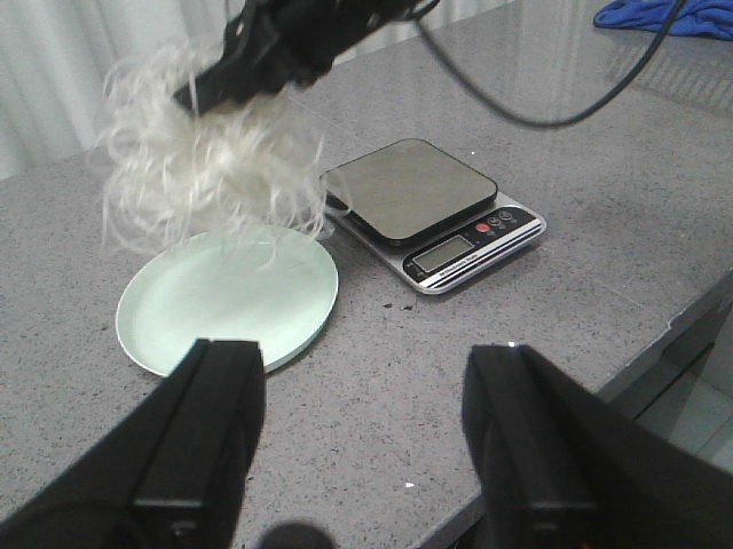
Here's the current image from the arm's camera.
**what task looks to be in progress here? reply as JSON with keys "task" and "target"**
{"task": "handling a clump of stringy white material with a black gripper", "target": "pale round plate below the clump"}

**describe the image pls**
A black gripper holds a tangle of white strands over a pale round plate on a speckled grey table, with a digital scale beside the plate, blue cloth at the back and dark gripper jaws in the foreground.

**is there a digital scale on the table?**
Yes, there's a digital scale on the table.

**Please report the distance between the lens and pixel 203,431. (in centimetres)**
8.5 cm.

